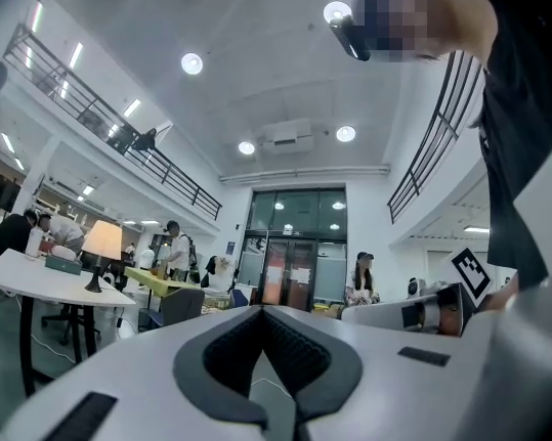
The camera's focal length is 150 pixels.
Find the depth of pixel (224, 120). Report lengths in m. 4.73 meters
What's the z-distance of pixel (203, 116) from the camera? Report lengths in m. 4.55 meters
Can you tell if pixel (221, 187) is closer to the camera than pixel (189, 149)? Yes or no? no
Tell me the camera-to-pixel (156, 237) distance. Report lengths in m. 6.01 meters
